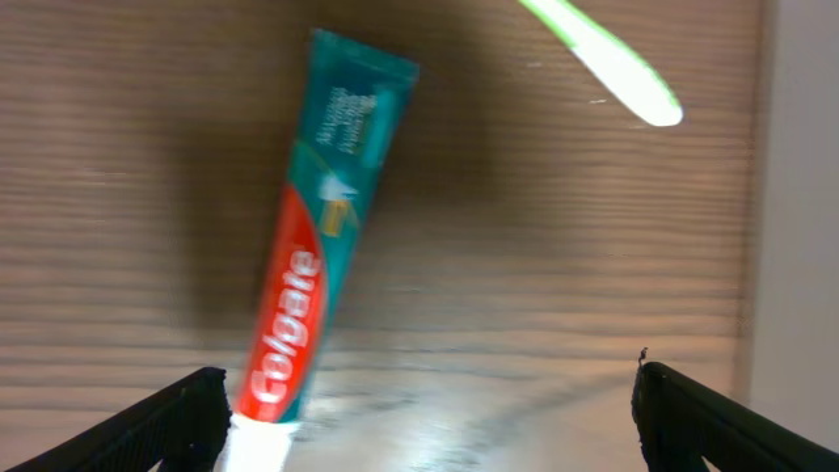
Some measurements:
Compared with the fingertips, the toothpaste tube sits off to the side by 2 cm to the left.
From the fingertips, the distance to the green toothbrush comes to 14 cm.
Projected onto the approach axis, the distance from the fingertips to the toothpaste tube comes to 8 cm.
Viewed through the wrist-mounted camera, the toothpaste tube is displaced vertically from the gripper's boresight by 6 cm up.
